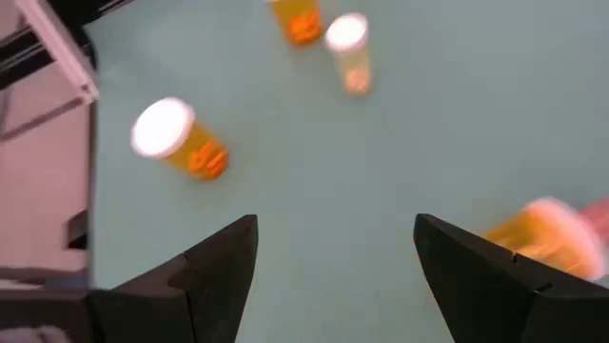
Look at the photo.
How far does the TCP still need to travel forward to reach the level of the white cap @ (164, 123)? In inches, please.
4.9 inches.

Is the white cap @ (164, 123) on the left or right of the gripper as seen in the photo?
Left.

